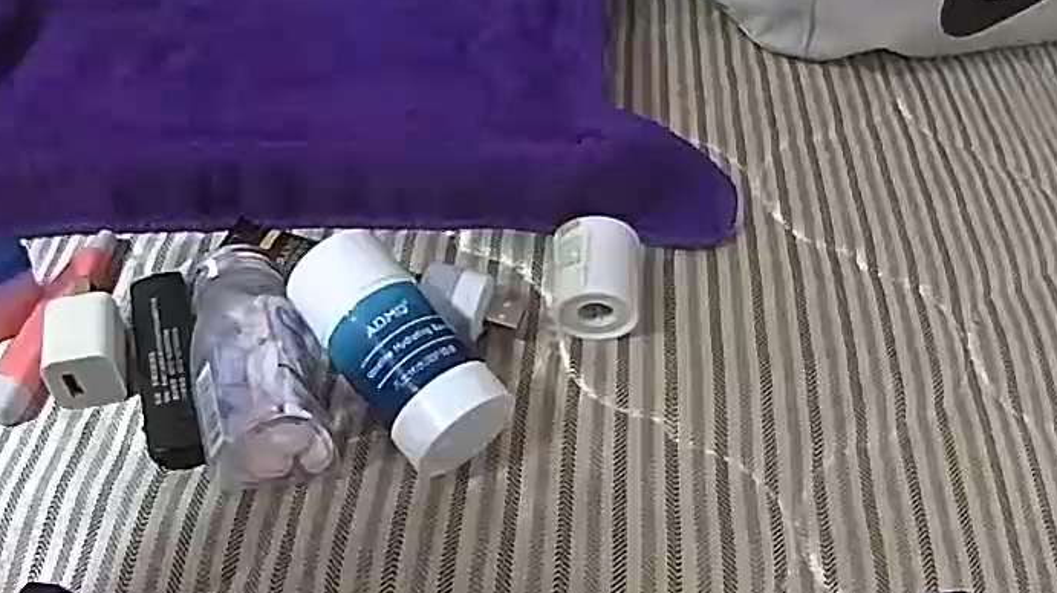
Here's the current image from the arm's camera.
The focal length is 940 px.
If the blue-labelled white bottle located at <381, 327> were turned to face away from the white charger cube located at <83, 362>, which way would it face in the image, left or right?
A) right
B) left
Answer:
A) right
Going by the picture, should the white charger cube located at <83, 362> be shifted right or left to make it less off-centre?
A) left
B) right
Answer:
B) right
